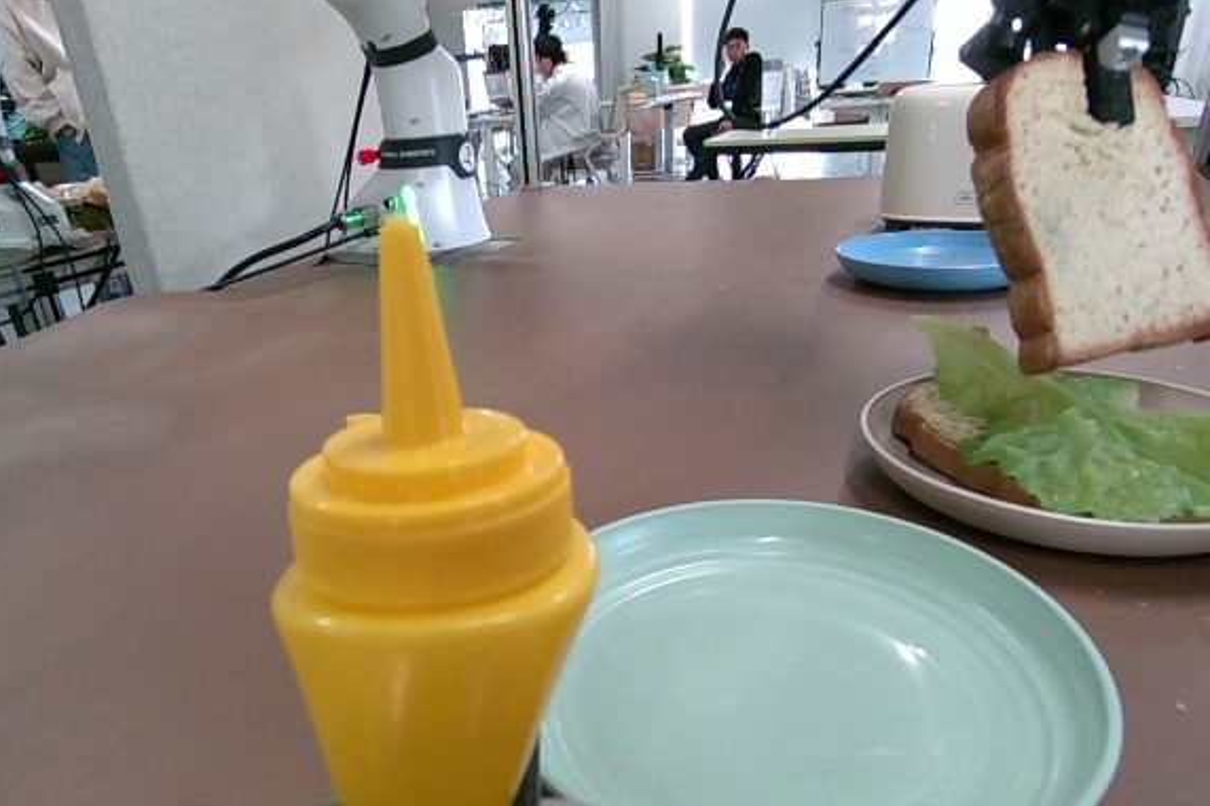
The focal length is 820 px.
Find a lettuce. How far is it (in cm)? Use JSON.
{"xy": [1075, 441], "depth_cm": 36.4}
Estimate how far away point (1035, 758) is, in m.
0.24
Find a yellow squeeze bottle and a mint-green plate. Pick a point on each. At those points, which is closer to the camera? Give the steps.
Yellow squeeze bottle: pixel (432, 595), depth ≈ 9.6 cm
Mint-green plate: pixel (821, 688), depth ≈ 28.4 cm
Compare the depths: 9.6 < 28.4
Closer to the camera: yellow squeeze bottle
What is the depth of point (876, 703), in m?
0.27
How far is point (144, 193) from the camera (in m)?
1.07
